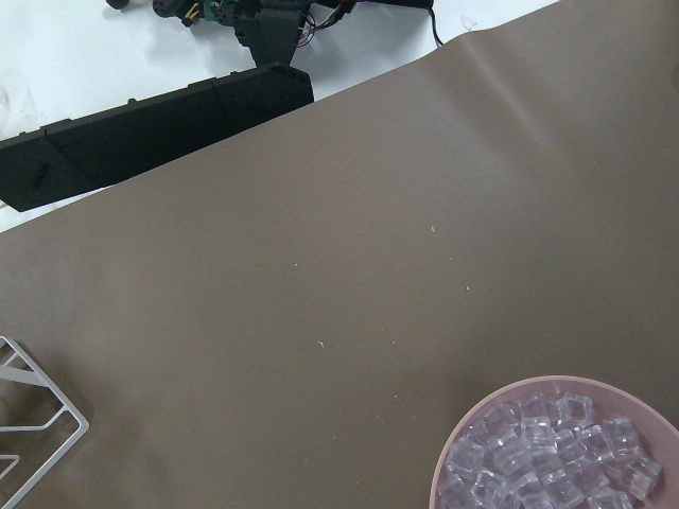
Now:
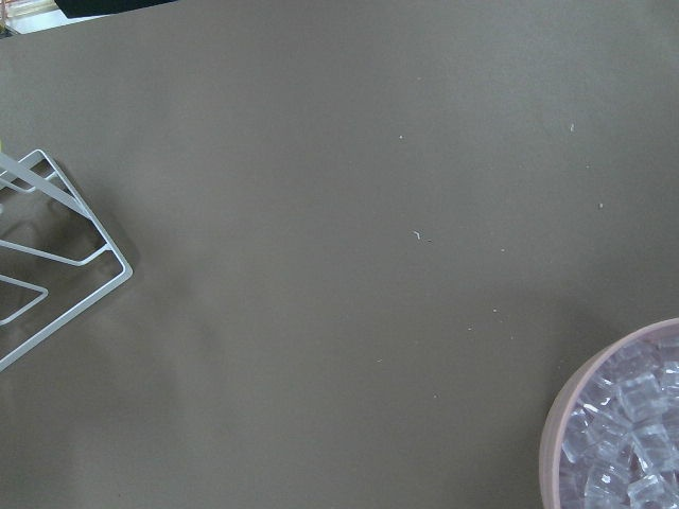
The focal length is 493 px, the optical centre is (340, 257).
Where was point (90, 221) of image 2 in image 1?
[49, 388]
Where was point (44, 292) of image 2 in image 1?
[15, 458]
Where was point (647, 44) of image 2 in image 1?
[482, 148]
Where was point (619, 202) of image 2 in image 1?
[481, 282]
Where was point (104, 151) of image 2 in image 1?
[55, 325]
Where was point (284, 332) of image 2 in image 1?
[222, 452]
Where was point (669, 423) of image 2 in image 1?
[539, 471]
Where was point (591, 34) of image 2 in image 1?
[435, 150]
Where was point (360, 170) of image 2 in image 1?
[266, 299]
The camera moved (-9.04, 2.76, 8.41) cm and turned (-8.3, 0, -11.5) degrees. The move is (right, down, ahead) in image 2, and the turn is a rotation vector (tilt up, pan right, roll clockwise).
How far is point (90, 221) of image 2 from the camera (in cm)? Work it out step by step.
In image 1: (49, 388)
Lens distortion: small
With the camera's turn undone = (49, 388) rotated by (8.3, 0, 11.5) degrees = (42, 256)
Shift in x = 42 - 90 = -48 px
Pixels from centre = 42 - 340 = -298 px
Depth = (focal length · move right - pixels from centre · move ahead) / shift = (493 · (-9.04) - (-298) · 8.41) / (-48) = (-4456.72 - (-2506.18)) / (-48) = -1950.54 / (-48) = 40.6 cm
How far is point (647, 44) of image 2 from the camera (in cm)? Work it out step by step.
In image 1: (482, 148)
Lens distortion: small
With the camera's turn undone = (482, 148) rotated by (8.3, 0, 11.5) degrees = (515, 103)
Shift in x = 515 - 647 = -132 px
Pixels from centre = 515 - 340 = 175 px
Depth = (focal length · move right - pixels from centre · move ahead) / shift = (493 · (-9.04) - 175 · 8.41) / (-132) = (-4456.72 - 1471.75) / (-132) = -5928.47 / (-132) = 44.9 cm
